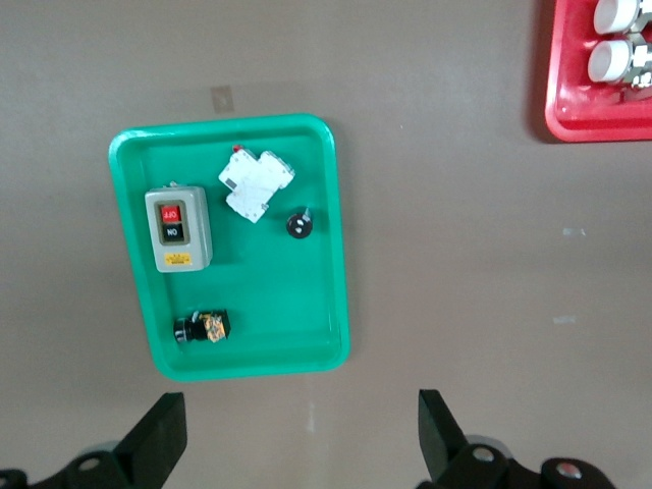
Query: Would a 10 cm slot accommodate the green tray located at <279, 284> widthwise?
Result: no
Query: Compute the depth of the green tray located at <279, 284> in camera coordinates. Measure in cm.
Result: 52.6 cm
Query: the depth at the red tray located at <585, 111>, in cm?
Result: 47.0 cm
